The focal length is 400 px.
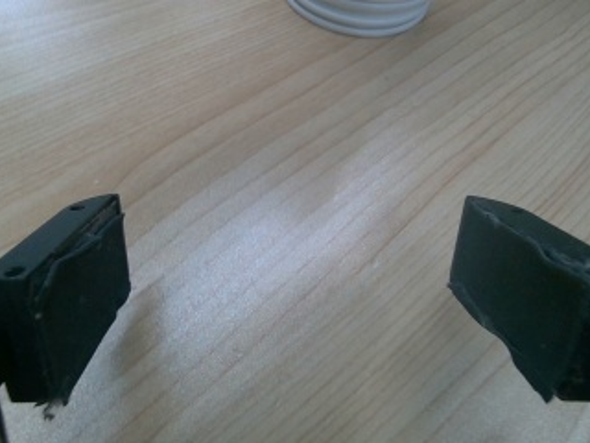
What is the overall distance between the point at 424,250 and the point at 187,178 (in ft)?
0.266

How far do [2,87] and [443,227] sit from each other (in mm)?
167

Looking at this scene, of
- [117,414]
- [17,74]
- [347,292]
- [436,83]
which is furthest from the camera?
[436,83]

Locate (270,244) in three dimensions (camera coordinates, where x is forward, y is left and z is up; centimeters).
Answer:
(12.5, 0.8, -0.7)

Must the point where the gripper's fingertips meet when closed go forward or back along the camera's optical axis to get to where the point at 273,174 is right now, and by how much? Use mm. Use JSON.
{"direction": "forward", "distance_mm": 24}

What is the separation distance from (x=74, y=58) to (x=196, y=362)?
130mm

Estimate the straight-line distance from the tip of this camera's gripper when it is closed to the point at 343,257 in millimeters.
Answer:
19

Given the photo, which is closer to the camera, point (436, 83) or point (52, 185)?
point (52, 185)

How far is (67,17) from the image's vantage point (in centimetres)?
16.5

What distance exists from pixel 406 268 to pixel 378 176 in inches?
1.38

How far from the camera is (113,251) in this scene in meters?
0.087

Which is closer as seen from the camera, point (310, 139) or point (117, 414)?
point (117, 414)

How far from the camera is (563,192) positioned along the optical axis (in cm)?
15.0

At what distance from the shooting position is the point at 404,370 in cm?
11.1

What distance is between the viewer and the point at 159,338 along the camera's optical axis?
0.349 ft

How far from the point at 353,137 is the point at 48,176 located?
10.7 centimetres

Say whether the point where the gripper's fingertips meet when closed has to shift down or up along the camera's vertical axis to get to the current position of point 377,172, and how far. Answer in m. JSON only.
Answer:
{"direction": "up", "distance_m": 0.025}

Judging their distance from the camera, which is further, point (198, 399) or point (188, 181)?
point (188, 181)

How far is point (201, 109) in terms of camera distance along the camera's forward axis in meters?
0.148

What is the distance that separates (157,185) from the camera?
0.130 m

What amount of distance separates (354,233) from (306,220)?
0.052 feet

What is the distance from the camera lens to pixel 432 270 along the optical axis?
128 mm

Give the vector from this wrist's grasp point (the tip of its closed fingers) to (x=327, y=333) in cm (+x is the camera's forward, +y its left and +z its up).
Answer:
(-0.1, -0.8, -2.4)

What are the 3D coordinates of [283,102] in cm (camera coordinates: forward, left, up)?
(15.6, 0.5, 4.6)

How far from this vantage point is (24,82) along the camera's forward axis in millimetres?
145

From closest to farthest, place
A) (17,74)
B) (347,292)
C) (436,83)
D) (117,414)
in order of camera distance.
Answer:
(117,414) → (347,292) → (17,74) → (436,83)

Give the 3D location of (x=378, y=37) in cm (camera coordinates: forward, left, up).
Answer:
(18.2, -3.7, 8.2)
